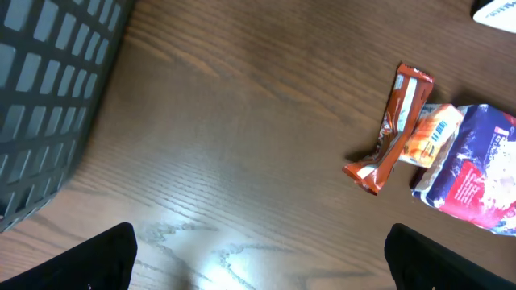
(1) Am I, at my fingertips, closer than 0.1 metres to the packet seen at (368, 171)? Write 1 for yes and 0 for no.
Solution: 0
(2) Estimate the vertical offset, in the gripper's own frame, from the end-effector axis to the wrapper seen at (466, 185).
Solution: down: 0.100 metres
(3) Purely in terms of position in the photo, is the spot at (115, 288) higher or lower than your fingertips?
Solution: lower
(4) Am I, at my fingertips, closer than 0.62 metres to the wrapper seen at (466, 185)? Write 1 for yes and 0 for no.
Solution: 1
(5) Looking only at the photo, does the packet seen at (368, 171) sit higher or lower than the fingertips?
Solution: higher
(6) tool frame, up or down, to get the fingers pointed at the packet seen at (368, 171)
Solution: down
